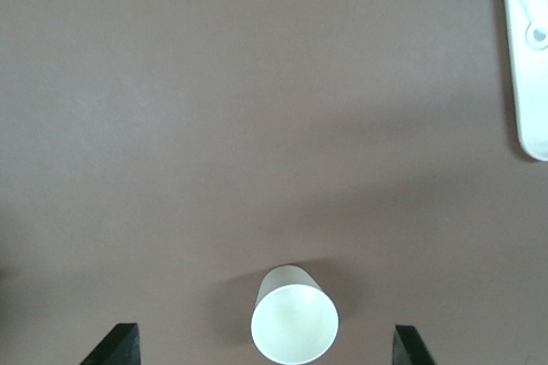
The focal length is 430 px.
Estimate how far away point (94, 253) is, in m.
0.436
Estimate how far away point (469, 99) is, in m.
0.451
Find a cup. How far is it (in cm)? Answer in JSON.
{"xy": [295, 316], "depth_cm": 38.1}
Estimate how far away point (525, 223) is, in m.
0.478
